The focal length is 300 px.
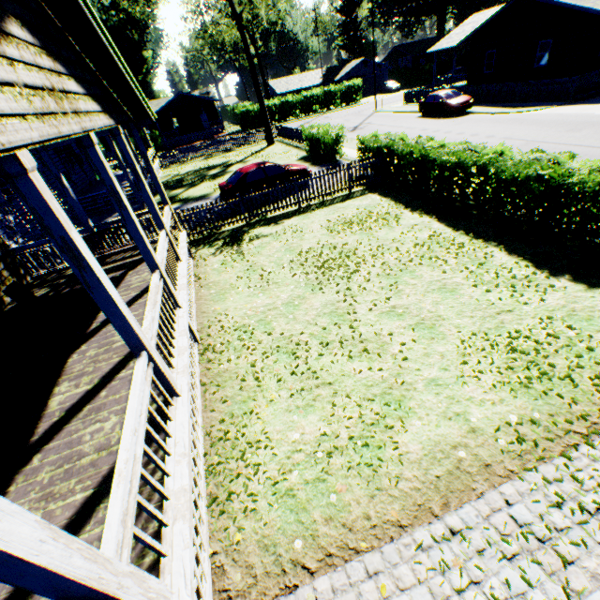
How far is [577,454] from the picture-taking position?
3.91 meters

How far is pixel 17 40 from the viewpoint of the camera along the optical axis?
3.33 m

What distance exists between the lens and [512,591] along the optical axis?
3.06m

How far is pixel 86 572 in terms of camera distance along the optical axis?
1831 mm

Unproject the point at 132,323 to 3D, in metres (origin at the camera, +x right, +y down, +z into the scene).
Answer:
(-2.09, 0.30, 3.75)

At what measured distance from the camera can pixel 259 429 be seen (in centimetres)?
505

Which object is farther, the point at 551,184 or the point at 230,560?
the point at 551,184

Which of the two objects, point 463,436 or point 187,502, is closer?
point 187,502

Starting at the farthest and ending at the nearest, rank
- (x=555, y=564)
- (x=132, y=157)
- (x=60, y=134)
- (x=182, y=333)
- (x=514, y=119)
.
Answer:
(x=514, y=119), (x=132, y=157), (x=182, y=333), (x=60, y=134), (x=555, y=564)

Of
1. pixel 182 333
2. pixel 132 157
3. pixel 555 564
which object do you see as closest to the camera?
pixel 555 564

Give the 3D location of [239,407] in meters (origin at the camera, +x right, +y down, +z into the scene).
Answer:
(-1.11, 1.97, 5.50)

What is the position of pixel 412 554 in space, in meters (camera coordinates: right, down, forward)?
(1.29, 2.91, 3.43)

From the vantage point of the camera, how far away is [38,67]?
3.64 meters

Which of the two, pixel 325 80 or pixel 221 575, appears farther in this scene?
pixel 325 80

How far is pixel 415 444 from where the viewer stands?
4383mm

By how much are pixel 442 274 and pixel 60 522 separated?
823 cm

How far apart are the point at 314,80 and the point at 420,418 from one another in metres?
69.8

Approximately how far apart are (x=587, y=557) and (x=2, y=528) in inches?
198

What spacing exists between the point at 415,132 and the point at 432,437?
76.8 ft

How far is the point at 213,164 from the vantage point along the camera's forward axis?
27.3m

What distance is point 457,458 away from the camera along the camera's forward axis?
4.13 meters

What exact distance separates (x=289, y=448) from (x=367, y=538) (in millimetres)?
1555

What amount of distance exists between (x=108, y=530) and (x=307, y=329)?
4.97 metres
